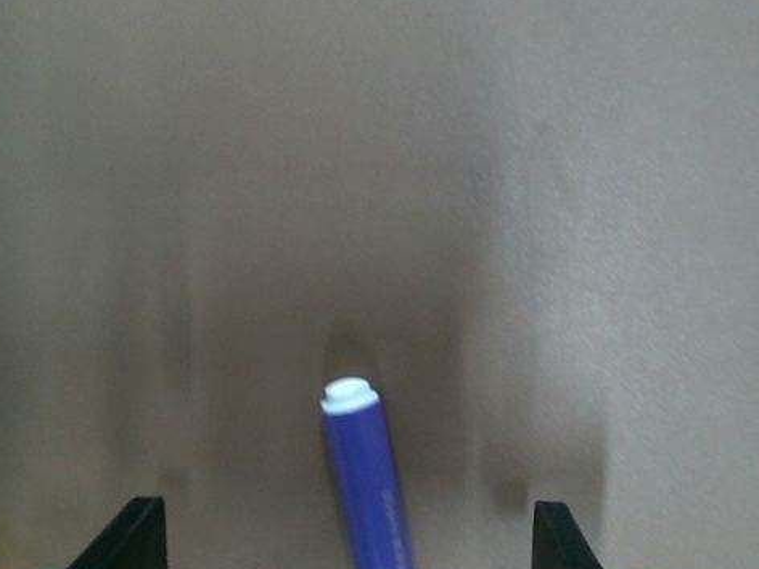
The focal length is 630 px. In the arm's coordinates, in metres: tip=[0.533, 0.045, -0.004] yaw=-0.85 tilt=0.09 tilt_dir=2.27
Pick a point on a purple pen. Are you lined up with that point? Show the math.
Purple pen: pixel (351, 409)
Spot straight below the gripper: (351, 515)
Offset right in the picture ≈ 0.000 m
Offset up in the picture ≈ 0.029 m
Picture right, in the arm's axes = (cos(yaw), sin(yaw)) = (cos(-0.85), sin(-0.85)) = (0.660, -0.751)
Picture up, in the arm's axes = (-sin(yaw), cos(yaw)) = (0.751, 0.660)
Move = offset right · picture right + offset up · picture up = 0.000 · (0.660, -0.751) + 0.029 · (0.751, 0.660) = (0.022, 0.019) m
Target = tip + move = (0.533, 0.045) + (0.022, 0.019) = (0.555, 0.064) m
Length of the move = √(0.022² + 0.019²) = 0.029 m
Lined up (within 0.02 m)? 0.029 ≥ 0.02, so no
